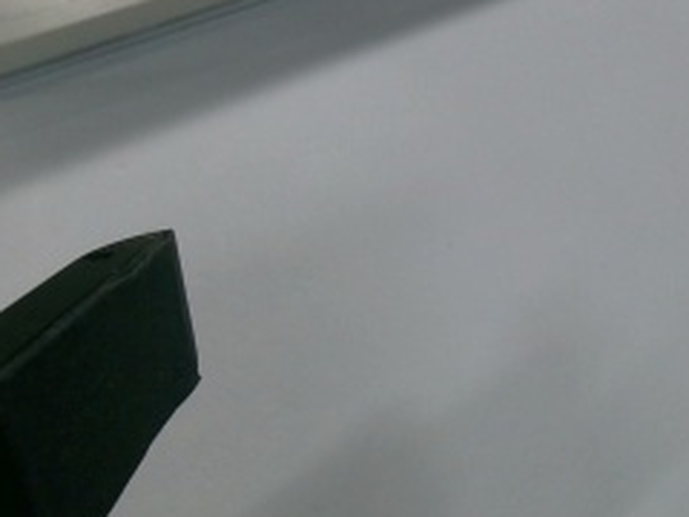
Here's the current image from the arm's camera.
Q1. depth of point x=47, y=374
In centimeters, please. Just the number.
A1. 7.0

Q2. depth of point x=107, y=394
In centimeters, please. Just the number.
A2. 7.9

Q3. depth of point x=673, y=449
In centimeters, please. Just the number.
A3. 13.8

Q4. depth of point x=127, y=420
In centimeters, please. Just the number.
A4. 8.2

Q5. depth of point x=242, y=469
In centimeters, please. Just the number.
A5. 14.0

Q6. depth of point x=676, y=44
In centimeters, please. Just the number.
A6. 23.7

